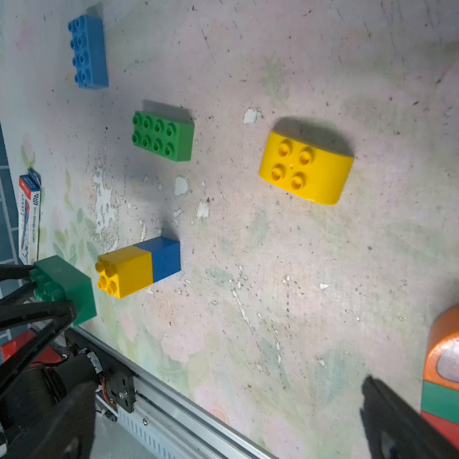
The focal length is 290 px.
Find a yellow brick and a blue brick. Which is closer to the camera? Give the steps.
Yellow brick: pixel (303, 169), depth: about 19.7 cm
Blue brick: pixel (85, 29), depth: about 31.5 cm
Comparison: 19.7 < 31.5
Closer: yellow brick
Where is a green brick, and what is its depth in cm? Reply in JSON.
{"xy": [163, 136], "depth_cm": 27.2}
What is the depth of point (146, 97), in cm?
30.7
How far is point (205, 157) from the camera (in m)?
0.274
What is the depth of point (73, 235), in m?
0.472
